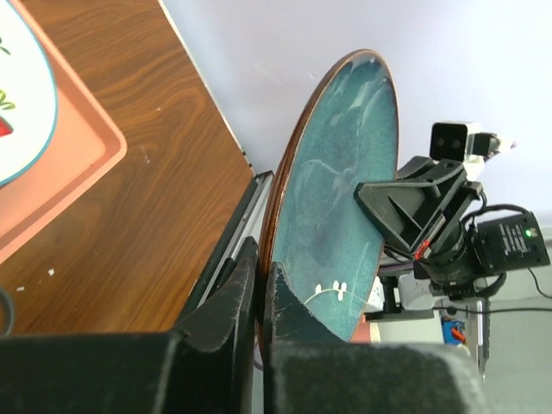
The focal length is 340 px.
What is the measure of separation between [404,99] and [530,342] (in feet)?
5.850

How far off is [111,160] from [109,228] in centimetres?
7.5

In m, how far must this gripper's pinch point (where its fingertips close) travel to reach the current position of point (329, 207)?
0.091

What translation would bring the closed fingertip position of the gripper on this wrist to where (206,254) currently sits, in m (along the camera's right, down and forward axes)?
(-0.104, 0.042, 0.355)

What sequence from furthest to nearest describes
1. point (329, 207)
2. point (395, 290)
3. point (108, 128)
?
point (395, 290) > point (108, 128) > point (329, 207)

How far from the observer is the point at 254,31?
58.5cm

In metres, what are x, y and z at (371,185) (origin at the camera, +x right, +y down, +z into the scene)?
(0.072, -0.019, 0.270)

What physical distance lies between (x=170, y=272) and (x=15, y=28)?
289 millimetres

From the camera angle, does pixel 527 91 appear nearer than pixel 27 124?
No

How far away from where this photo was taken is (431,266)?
0.368m

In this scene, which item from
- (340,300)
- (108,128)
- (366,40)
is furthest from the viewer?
(366,40)

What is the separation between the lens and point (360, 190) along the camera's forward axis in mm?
261

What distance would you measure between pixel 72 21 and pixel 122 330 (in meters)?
0.349

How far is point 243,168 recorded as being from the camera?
2.159 ft

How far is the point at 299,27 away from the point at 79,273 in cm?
50.0

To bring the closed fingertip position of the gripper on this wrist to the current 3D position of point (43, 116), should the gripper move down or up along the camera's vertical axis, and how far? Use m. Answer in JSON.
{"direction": "up", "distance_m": 0.105}

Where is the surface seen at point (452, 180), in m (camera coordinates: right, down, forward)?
(0.158, -0.027, 0.308)

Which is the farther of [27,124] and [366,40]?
[366,40]

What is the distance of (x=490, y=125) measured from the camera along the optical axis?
1.994 feet

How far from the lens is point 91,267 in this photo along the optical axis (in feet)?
1.103

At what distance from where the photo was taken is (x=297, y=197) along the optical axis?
0.598ft

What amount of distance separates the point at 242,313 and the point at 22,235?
0.249 m

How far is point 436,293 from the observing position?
0.463 m

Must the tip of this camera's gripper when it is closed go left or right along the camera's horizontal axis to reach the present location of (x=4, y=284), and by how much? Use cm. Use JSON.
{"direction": "left", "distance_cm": 21.5}

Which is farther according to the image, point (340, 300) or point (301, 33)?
point (301, 33)

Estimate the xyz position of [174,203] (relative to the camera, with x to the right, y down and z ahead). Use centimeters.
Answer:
(-14.8, -0.8, 46.4)

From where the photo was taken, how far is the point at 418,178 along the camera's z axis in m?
0.305
